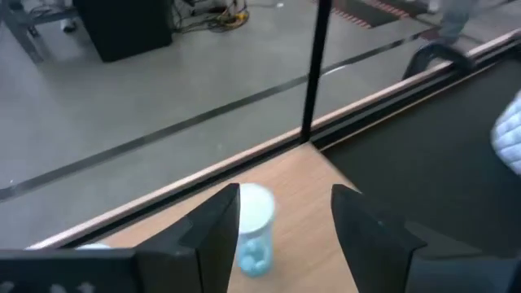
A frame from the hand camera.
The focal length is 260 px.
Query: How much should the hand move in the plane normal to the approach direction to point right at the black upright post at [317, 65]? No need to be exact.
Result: right 3 cm, up 5 cm
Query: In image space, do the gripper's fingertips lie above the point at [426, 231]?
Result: yes
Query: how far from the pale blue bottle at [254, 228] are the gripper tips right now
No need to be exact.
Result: 2 cm
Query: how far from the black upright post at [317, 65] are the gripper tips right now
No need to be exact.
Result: 11 cm
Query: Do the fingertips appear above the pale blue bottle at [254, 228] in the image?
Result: yes
